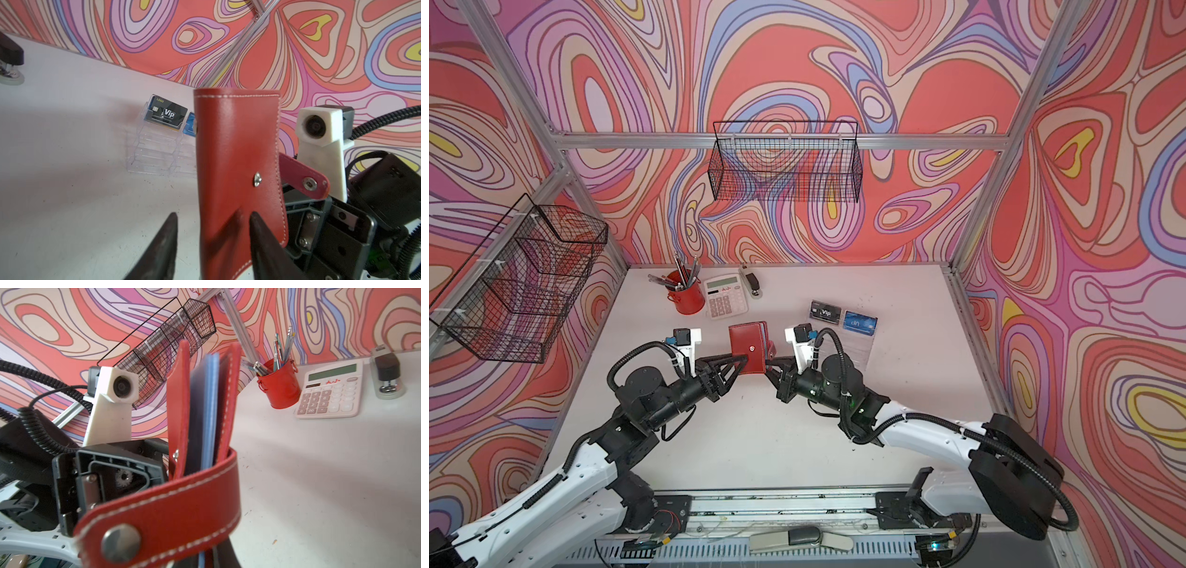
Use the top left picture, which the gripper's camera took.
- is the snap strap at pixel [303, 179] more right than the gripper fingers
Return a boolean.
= true
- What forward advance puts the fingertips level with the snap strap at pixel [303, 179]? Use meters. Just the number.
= 0.034
